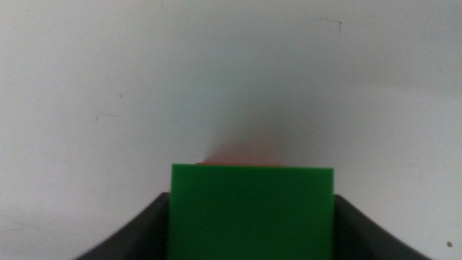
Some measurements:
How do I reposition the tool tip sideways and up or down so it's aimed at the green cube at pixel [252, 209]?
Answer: right by 0.001 metres, up by 0.016 metres
